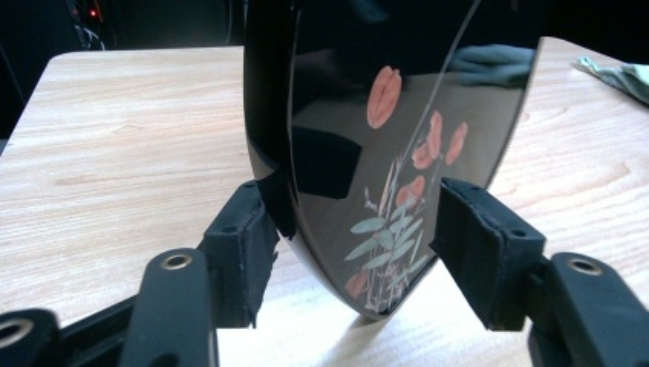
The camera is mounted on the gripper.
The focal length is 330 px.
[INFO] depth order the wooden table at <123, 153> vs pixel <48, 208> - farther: The wooden table at <123, 153>
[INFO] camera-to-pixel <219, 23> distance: 139.9 cm
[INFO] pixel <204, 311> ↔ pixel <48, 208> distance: 19.7 cm
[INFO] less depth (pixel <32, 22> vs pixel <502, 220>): Pixel <502, 220>
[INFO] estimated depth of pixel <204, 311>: 5.5 cm
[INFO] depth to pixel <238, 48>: 41.6 cm
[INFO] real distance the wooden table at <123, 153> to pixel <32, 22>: 120.8 cm
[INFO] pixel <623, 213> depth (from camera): 24.3 cm
